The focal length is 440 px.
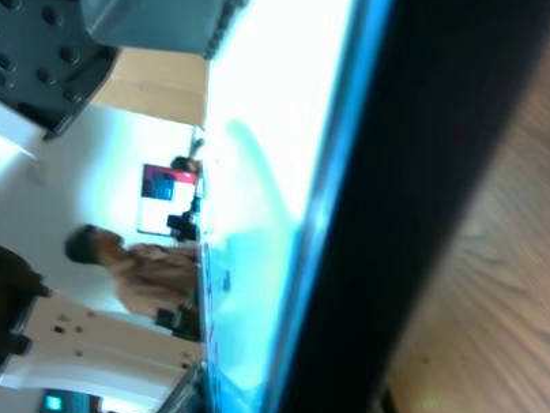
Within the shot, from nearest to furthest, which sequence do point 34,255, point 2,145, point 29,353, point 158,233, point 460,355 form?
1. point 2,145
2. point 29,353
3. point 460,355
4. point 158,233
5. point 34,255

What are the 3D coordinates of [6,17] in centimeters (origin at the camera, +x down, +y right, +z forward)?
(-6.2, -8.9, 14.6)

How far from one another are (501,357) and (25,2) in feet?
1.142

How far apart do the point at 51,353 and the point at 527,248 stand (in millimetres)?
349

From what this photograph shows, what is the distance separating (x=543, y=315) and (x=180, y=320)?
1.492 meters

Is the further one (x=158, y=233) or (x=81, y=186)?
(x=81, y=186)

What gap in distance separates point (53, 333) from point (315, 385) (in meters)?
0.331

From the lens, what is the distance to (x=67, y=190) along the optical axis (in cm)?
354.6

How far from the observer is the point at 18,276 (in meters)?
0.326

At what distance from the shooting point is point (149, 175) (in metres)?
2.686

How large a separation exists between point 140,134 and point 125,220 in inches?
28.31

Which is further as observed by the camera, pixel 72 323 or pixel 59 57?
pixel 72 323

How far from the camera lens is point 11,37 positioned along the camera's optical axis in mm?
150

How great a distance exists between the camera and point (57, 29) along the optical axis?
14.8 centimetres

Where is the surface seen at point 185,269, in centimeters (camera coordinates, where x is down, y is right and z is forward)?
(22.8, -32.3, 160.2)

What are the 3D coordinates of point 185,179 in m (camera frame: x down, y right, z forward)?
(-0.165, -0.542, 2.699)

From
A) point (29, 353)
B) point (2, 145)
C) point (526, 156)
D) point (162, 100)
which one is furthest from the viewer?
point (162, 100)

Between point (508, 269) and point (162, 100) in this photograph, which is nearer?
point (508, 269)

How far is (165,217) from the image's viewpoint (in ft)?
8.644

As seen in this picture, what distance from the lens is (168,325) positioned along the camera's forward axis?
164.3cm

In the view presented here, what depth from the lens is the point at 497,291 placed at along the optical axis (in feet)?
1.092

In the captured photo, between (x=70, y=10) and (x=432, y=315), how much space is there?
37.8cm

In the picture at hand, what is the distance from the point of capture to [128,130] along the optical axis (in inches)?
143.48
